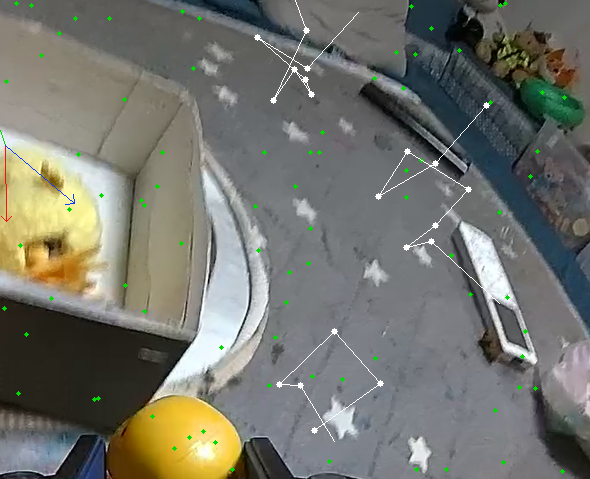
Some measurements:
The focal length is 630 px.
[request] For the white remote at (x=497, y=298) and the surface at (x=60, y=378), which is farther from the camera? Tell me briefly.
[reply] the white remote at (x=497, y=298)
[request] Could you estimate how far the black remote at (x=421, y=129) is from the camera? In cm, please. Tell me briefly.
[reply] Its depth is about 76.5 cm.
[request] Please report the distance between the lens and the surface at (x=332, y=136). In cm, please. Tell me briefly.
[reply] About 61.6 cm from the camera.
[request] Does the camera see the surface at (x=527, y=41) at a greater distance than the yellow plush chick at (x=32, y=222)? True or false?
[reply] true
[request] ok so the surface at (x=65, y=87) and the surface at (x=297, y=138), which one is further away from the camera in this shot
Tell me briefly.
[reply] It would be the surface at (x=297, y=138).
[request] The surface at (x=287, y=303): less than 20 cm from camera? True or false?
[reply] false
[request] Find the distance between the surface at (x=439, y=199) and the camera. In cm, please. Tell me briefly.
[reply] Roughly 66.9 cm from the viewpoint.
